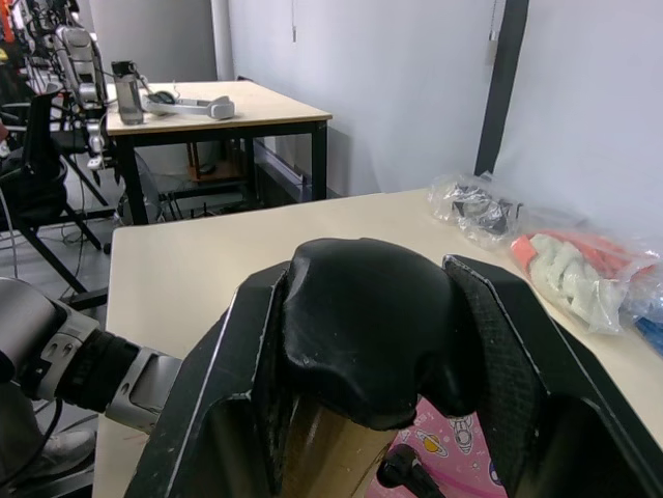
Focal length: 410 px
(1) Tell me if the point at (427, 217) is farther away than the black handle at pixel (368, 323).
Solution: yes
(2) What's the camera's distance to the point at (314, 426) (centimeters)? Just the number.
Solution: 8.5
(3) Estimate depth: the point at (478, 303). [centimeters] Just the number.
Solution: 7.7
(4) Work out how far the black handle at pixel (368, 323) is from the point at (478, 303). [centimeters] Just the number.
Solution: 2.3
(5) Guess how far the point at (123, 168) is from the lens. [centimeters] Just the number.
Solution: 142.4
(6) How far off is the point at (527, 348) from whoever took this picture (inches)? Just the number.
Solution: 2.4
